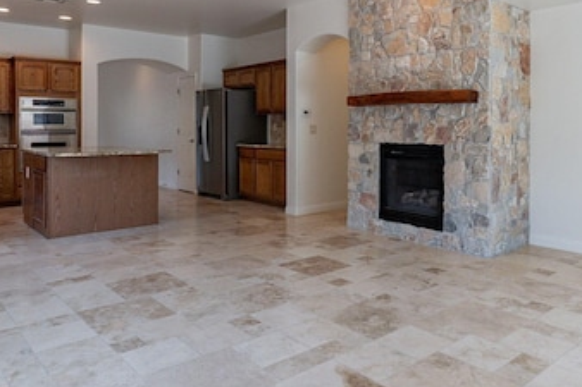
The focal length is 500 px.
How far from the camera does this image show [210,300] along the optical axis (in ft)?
11.7

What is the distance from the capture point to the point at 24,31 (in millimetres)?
7858

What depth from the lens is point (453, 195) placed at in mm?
4578

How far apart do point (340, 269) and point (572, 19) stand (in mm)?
3157

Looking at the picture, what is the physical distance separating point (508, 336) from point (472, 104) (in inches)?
87.1

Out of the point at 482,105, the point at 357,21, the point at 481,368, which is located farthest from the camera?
the point at 357,21

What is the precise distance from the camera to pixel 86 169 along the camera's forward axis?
5613 millimetres

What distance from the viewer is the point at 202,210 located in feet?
23.7

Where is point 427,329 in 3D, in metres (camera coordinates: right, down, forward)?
(0.82, 0.78, 2.98)

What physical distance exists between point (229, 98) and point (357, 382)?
20.3 ft

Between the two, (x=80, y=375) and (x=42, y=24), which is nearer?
(x=80, y=375)

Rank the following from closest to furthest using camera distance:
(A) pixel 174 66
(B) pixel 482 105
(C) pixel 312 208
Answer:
(B) pixel 482 105 → (C) pixel 312 208 → (A) pixel 174 66

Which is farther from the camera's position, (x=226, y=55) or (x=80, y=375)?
(x=226, y=55)

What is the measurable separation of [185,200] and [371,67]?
419 cm

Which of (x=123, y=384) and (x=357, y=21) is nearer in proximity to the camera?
(x=123, y=384)

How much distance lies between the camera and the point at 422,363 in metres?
2.58

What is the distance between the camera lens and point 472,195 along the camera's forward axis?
4410 millimetres

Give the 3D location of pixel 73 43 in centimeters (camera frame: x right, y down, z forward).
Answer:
(-342, -242, 806)

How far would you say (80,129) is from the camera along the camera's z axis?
26.0ft

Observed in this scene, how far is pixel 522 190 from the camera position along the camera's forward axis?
15.5ft

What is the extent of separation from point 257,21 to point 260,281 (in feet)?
15.0

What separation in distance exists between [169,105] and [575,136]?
7.58 meters

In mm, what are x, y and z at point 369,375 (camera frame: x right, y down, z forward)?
(389, 856, 2485)
